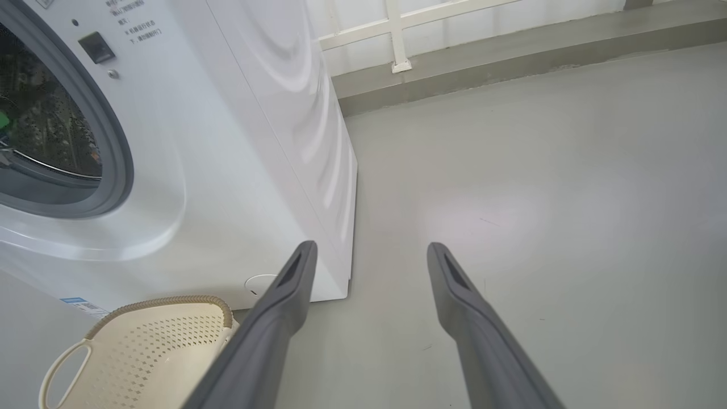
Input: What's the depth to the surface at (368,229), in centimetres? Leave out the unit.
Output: 59.1
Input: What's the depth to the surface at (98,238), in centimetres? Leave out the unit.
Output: 39.8
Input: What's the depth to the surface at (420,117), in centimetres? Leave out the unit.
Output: 86.7
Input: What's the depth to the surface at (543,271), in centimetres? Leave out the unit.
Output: 42.8
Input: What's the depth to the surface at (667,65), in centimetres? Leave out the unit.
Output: 73.5
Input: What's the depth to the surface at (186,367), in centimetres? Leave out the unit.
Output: 48.6
